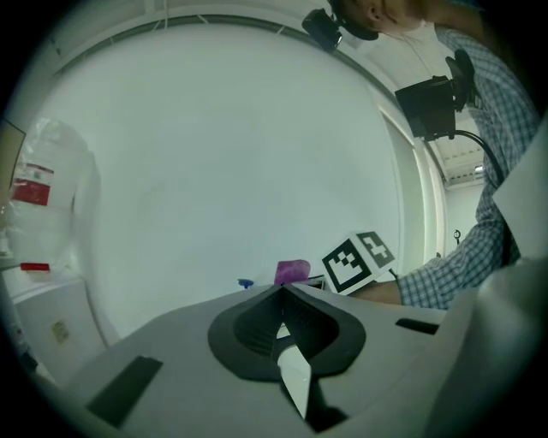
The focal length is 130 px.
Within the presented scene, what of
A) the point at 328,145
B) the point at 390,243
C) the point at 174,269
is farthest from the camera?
the point at 390,243

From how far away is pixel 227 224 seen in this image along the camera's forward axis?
1.151ft

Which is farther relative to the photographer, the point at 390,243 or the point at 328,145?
the point at 390,243

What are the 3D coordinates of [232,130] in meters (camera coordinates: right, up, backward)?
(-0.144, 0.297, -0.371)

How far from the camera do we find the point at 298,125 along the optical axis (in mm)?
457

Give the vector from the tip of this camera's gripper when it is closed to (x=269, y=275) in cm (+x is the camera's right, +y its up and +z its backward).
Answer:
(-2.7, -12.2, -26.8)

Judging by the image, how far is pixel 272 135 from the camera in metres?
0.42

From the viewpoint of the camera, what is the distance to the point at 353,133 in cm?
56.5

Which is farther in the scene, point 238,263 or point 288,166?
point 288,166

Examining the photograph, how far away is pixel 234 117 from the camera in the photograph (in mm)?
374

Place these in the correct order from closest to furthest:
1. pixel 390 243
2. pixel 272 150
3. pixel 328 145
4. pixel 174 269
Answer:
pixel 174 269 → pixel 272 150 → pixel 328 145 → pixel 390 243

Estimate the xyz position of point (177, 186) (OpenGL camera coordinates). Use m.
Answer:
(-0.276, 0.094, -0.308)

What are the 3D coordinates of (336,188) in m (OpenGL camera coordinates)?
(0.249, 0.124, -0.488)

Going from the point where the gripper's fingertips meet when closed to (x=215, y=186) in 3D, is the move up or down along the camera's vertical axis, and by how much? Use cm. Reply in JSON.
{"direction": "up", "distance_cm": 14.9}

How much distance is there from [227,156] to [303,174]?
0.862ft

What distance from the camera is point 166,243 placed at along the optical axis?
289 millimetres

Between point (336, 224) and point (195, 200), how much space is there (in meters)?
0.49

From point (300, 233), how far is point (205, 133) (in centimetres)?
45.7

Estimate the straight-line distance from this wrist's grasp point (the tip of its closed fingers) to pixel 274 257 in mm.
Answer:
286

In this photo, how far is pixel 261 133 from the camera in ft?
1.32

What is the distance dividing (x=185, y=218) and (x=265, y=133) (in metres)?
0.38

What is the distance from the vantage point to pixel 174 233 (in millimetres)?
298

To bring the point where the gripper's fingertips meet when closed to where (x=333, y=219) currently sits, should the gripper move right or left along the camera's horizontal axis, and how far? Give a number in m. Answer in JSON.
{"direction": "right", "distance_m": 0.214}

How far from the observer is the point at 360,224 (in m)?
0.52

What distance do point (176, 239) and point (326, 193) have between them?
0.52m

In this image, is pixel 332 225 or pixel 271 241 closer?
pixel 271 241

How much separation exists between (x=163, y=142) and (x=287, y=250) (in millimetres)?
527
